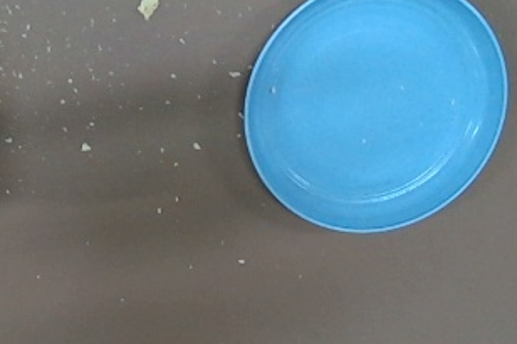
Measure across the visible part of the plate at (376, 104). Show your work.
Actual size ~ 19.7 cm
Edge pixels: (245, 103), (506, 103)
Size in pixels = 506 - 245 = 261 px
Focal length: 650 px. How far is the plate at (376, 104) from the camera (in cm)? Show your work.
Distance from the camera = focal length * actual size / size in pixels = 650 * 19.7 / 261 = 49.1 cm
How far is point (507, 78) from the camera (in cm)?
50.4
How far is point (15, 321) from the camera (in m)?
0.579
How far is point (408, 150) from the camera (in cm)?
51.8
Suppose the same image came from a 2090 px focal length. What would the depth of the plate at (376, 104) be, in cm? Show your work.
Distance from the camera = focal length * actual size / size in pixels = 2090 * 19.7 / 261 = 157.8 cm
